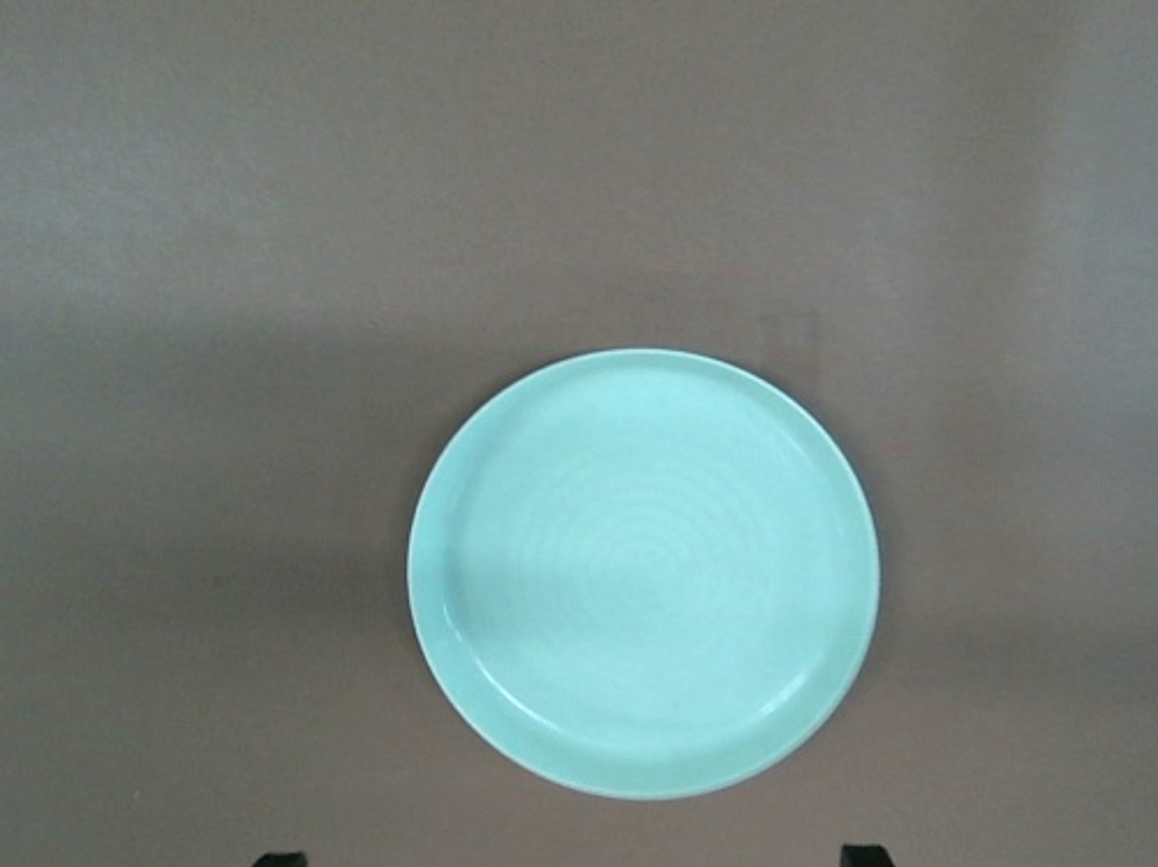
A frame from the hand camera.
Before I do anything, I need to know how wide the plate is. 19 cm
